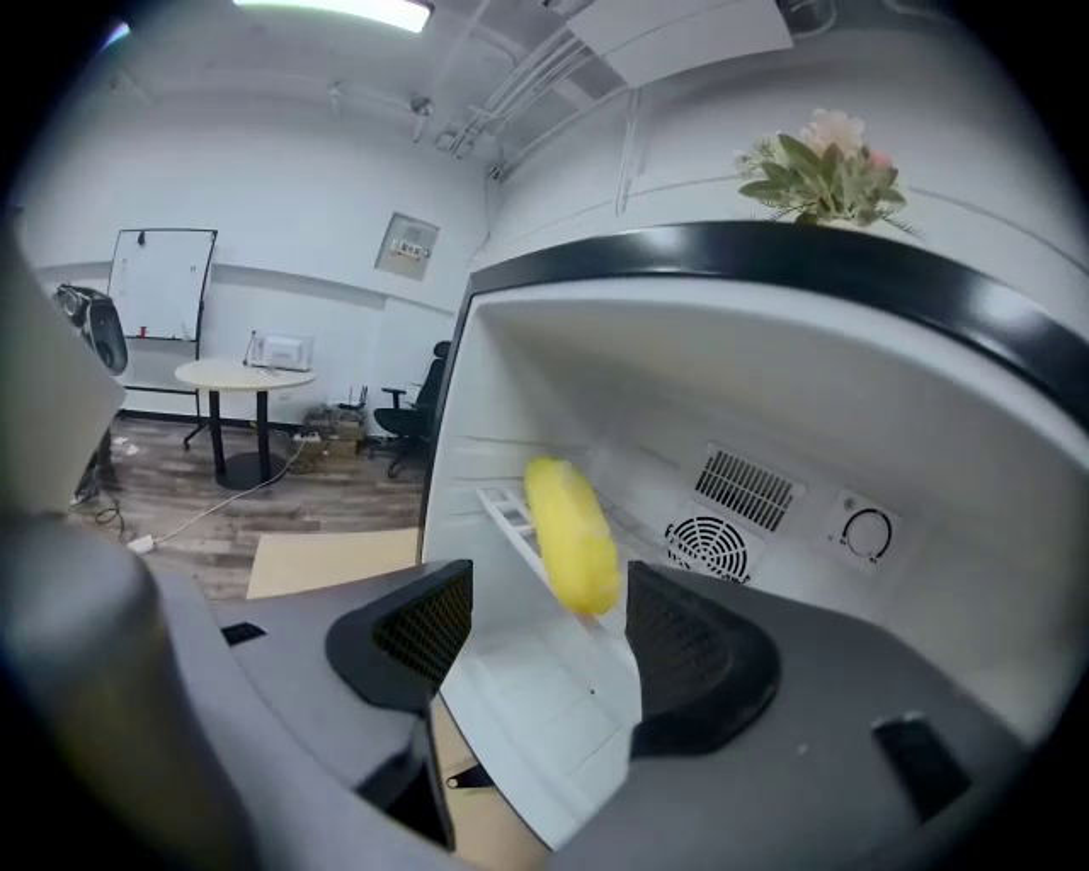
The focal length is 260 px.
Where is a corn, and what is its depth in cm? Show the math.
Position in the image: (569, 529)
Edge pixels: (538, 546), (606, 523)
Apparent size = √((606 − 538)² + (546 − 523)²) = 72 px
Physical size ≈ 4.0 cm
Distance from the camera = focal length × physical size / apparent size = 260 × 4.0 / 72 = 14.4 cm
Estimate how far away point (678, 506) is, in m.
0.248
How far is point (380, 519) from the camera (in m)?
1.483
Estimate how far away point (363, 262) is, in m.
1.776
